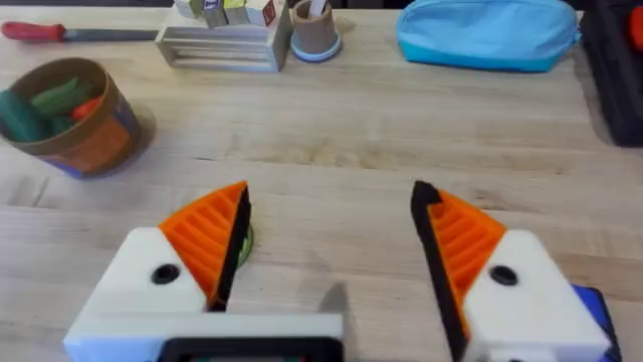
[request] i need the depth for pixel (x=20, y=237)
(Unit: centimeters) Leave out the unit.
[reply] 46.6
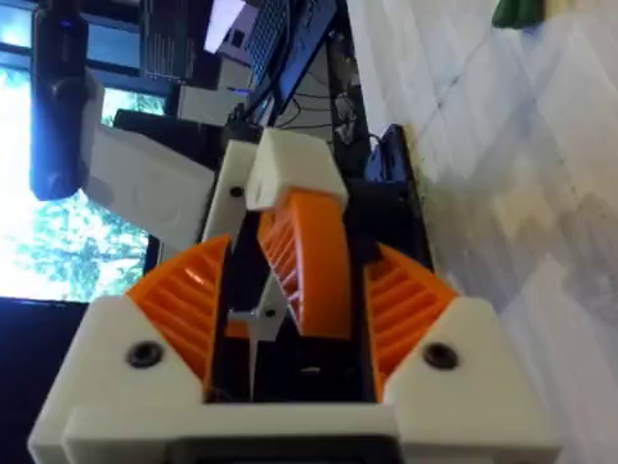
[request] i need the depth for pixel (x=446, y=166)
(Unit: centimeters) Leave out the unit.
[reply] 41.9
